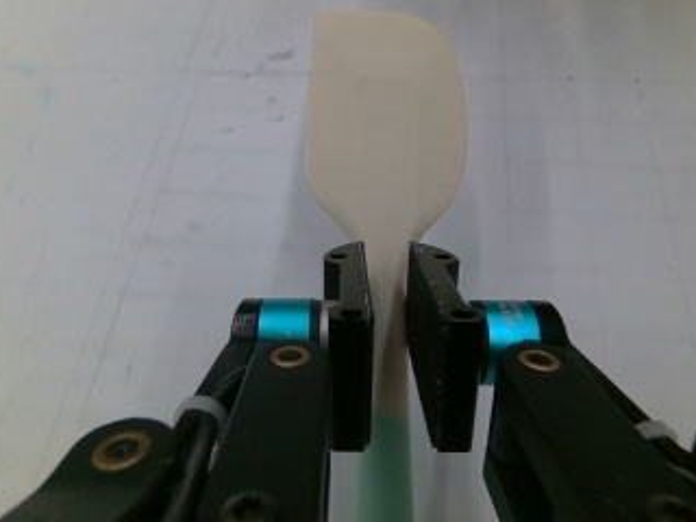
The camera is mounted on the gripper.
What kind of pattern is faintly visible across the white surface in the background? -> Faint grid lines
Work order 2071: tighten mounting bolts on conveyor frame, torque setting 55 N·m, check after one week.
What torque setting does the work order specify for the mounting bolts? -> 55 N·m
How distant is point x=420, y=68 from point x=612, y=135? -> 86 millimetres
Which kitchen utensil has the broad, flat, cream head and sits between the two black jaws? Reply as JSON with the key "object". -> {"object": "spatula"}
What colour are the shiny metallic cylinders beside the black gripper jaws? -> The shiny cylinders are bright blue.
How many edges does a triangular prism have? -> Nine edges
